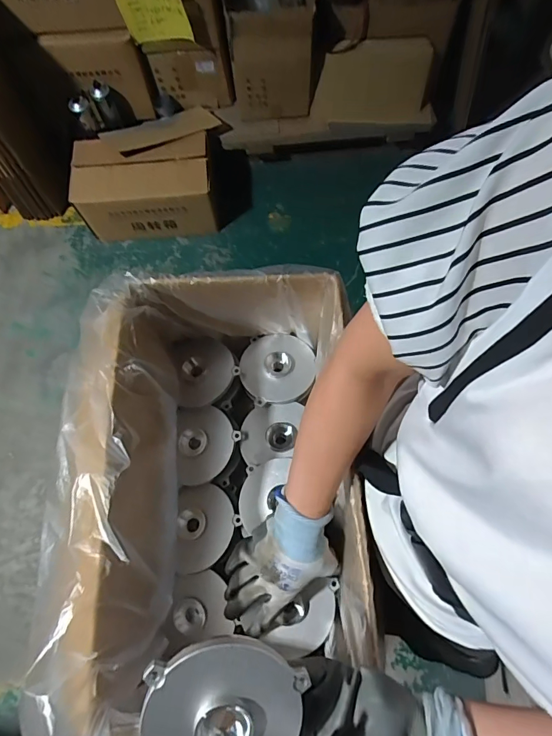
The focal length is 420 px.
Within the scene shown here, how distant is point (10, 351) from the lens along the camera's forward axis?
1.41m

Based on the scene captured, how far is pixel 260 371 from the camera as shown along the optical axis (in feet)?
1.99

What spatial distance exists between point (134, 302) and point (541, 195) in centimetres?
41.9

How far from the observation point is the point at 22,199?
1.49m

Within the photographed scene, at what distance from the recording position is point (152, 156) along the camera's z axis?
1340 millimetres

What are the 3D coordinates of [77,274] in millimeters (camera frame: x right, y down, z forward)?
(-710, -335, 1494)

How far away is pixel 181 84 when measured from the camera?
1463 millimetres

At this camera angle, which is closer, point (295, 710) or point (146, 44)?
point (295, 710)

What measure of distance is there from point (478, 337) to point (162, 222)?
1407 millimetres

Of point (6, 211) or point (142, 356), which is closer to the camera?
point (142, 356)

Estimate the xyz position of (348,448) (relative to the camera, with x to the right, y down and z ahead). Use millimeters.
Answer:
(65, 73, 379)

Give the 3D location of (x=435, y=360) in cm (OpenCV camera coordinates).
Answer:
(9.4, -0.5, 24.6)

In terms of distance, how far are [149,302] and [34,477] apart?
1108 mm

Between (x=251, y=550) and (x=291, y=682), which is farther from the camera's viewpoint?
(x=251, y=550)

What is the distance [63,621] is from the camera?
34.9cm

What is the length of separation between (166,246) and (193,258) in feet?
0.41

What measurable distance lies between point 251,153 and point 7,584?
62.91 inches

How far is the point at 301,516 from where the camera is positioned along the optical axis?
0.40m

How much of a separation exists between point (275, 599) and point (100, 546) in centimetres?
19.6

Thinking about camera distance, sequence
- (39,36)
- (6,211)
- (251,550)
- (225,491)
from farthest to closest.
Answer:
(6,211) > (39,36) > (225,491) > (251,550)

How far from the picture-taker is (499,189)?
0.19 metres

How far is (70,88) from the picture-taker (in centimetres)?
142.2

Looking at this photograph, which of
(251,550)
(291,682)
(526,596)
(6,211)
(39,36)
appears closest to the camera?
(526,596)
